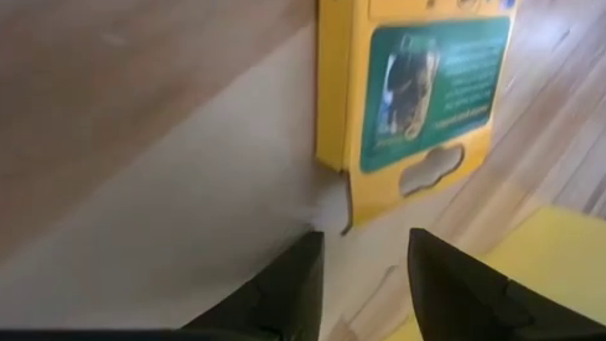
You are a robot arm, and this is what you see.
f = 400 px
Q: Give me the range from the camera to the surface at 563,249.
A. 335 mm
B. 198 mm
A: B
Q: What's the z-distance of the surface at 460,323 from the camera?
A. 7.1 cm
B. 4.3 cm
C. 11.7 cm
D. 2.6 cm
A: A
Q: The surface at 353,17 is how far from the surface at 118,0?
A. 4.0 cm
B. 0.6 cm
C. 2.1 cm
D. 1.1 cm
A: A
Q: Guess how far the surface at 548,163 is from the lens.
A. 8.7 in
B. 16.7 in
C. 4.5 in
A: A
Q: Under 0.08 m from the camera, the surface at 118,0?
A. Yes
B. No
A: A
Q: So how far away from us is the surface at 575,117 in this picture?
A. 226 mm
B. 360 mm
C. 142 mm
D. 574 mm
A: A
